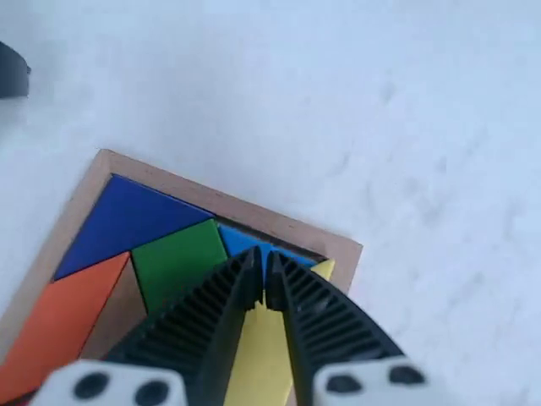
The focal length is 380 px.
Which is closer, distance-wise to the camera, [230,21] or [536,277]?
[536,277]

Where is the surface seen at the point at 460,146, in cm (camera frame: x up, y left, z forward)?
(2.6, -10.2, 20.1)

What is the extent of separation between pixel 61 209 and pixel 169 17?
0.125m

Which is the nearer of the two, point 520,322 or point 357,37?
point 520,322

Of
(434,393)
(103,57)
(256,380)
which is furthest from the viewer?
(103,57)

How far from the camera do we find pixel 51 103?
0.201m

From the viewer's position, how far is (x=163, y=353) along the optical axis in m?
0.085

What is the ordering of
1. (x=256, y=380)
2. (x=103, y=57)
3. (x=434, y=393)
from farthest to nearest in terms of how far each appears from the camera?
(x=103, y=57) → (x=256, y=380) → (x=434, y=393)

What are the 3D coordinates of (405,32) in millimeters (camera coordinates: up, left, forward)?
(96, -82, 226)

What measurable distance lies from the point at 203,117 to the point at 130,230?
69 millimetres

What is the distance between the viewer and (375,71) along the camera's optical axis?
0.217 m

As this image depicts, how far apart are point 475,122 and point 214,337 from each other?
186 mm

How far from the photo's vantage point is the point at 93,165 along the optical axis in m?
0.185

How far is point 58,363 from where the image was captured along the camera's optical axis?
153 mm

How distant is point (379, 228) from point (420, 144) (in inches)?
2.09

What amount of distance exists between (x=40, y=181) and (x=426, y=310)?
189 millimetres

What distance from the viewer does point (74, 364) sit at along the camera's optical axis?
0.253 feet

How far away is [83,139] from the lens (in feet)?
0.637

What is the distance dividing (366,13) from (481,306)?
0.172 m

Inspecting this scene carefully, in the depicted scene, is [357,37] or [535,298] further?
[357,37]

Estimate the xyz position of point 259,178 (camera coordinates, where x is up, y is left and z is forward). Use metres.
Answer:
(0.009, 0.003, 0.189)

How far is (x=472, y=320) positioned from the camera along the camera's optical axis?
0.166 metres

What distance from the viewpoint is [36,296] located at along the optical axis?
16.3 cm
